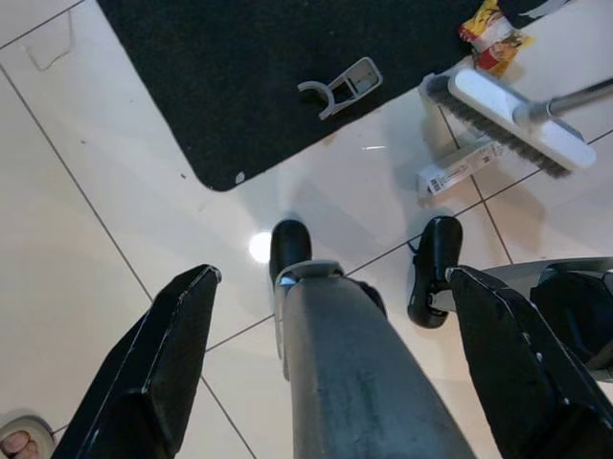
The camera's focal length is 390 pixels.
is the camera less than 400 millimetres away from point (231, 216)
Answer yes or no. no
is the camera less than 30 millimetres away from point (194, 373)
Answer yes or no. no
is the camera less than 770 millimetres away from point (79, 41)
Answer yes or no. yes
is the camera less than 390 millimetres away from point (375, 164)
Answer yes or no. no
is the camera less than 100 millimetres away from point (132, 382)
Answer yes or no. yes
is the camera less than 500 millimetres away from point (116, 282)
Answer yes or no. no
